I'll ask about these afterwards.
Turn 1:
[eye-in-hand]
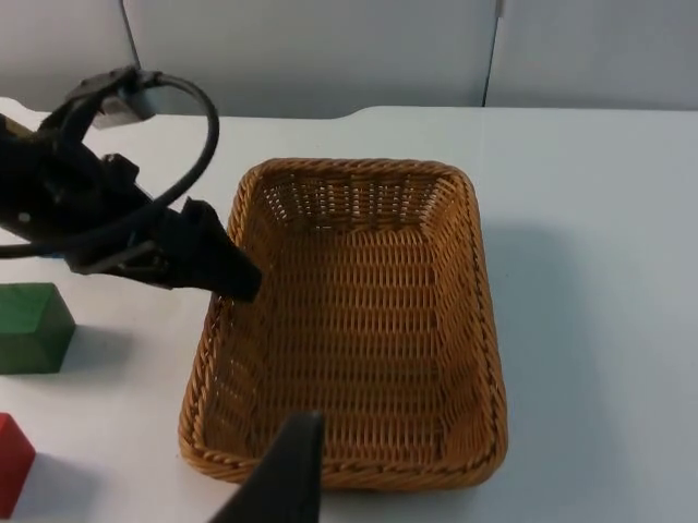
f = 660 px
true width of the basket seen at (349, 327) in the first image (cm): 20.4
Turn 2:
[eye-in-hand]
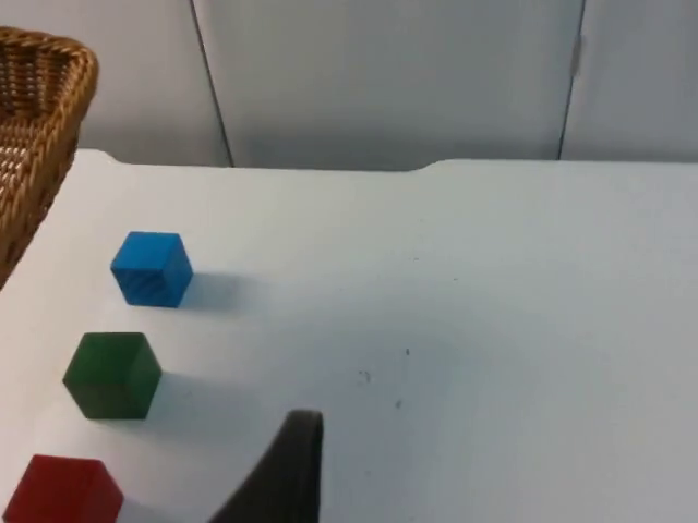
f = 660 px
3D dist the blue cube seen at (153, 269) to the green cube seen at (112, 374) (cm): 11.9
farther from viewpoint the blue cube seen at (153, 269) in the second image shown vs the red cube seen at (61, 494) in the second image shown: blue cube
